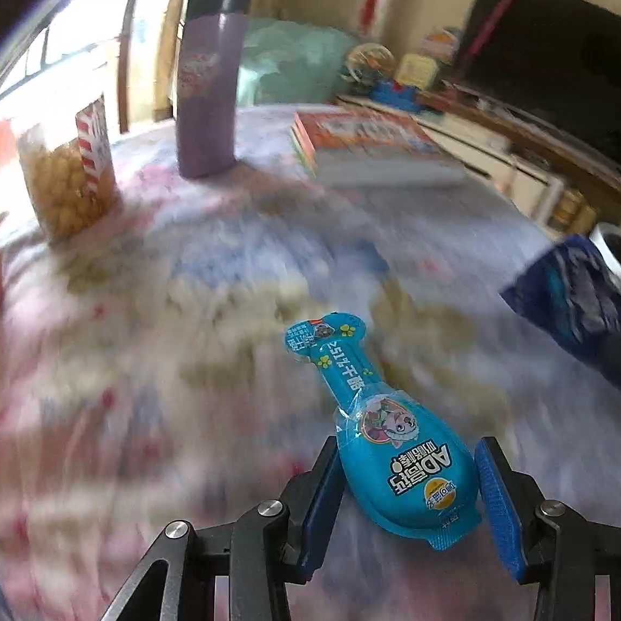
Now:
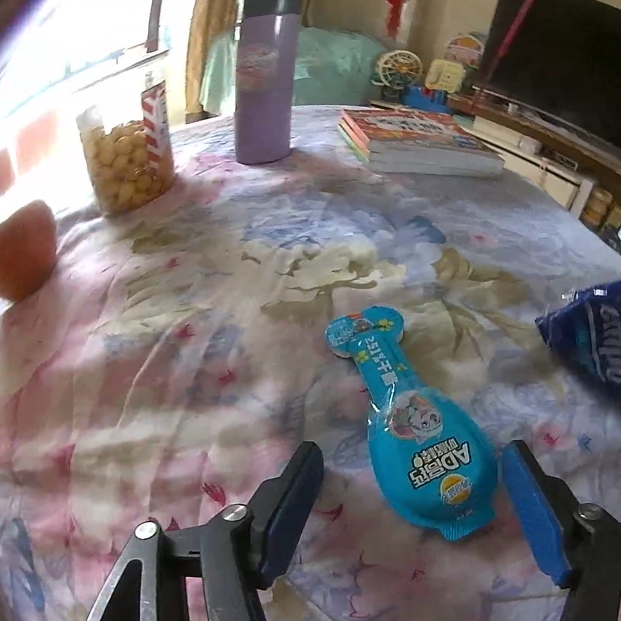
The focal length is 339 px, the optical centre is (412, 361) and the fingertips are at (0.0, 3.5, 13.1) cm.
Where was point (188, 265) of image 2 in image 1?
[114, 312]
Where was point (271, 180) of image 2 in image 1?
[208, 199]
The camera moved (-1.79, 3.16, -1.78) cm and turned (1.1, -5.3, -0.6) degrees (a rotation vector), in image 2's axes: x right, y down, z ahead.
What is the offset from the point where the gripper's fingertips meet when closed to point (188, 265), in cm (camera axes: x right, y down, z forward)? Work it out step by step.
In image 1: (114, 312)
Lens distortion: too large to triangulate
Estimated depth ≈ 16.9 cm
Right of the camera ≈ -13.9 cm
Down from the camera ≈ -5.9 cm
From the fingertips = (right, down, depth) - fingertips = (-13.9, -5.9, 16.9) - (0.0, 3.5, 13.1) = (-13.9, -9.4, 3.8) cm
Is that point where the fingertips would close? no
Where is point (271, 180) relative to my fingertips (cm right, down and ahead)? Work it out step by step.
In image 1: (208, 199)
Lens distortion: large, but it mostly cancels out here
Corrected for the turn = (208, 199) rotated by (-1.1, 5.3, 0.6) degrees = (252, 213)
Disparity in y = 213 - 180 = 33 px
Pixels from centre = 213 - 361 = -148 px
Depth = (focal length · move down - pixels from centre · move ahead) / disparity = (339 · 3.16 - (-148) · (-1.78)) / 33 = (1071.24 - 263.44) / 33 = 807.8 / 33 = 24.5 cm
Right of the camera ≈ -12.3 cm
Down from the camera ≈ -15.8 cm
From the fingertips = (right, down, depth) - fingertips = (-12.3, -15.8, 24.5) - (0.0, 3.5, 13.1) = (-12.3, -19.3, 11.4) cm
Is that point where the fingertips would close? no
